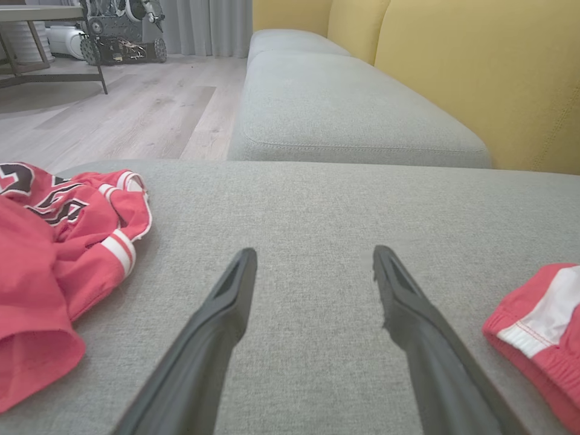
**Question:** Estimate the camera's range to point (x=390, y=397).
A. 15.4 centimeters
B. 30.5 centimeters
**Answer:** A

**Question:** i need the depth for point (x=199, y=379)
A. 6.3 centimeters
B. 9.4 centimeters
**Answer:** A

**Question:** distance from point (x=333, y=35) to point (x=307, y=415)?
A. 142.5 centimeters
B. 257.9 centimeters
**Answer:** B

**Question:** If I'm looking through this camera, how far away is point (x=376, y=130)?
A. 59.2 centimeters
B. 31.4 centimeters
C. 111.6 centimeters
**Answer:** A

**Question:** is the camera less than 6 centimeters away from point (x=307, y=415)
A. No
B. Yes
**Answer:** A

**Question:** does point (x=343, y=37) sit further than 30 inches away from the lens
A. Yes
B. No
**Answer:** A

